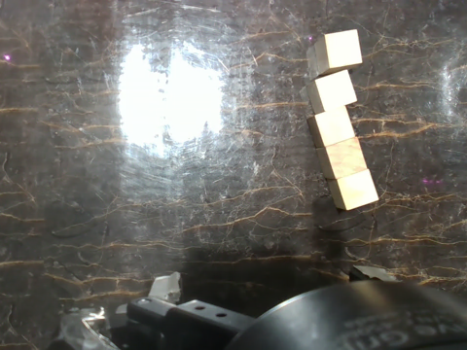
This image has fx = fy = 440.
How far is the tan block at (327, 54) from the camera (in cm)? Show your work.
Actual span ≈ 4.8 cm
Endpoints: (308, 58), (359, 48)
Span in pixels = sqrt((359 - 308)^2 + (58 - 48)^2) = 52 px
Distance from the camera = focal length * actual span / span in pixels = 440 * 4.8 / 52 = 40.6 cm
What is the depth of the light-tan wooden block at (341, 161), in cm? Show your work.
Actual span ≈ 3.0 cm
Endpoints: (336, 143), (346, 175)
Span in pixels = sqrt((346 - 336)^2 + (175 - 143)^2) = 34 px
Distance from the camera = focal length * actual span / span in pixels = 440 * 3.0 / 34 = 38.8 cm
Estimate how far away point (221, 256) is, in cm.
42.6
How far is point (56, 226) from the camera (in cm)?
42.5
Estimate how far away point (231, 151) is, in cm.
42.3
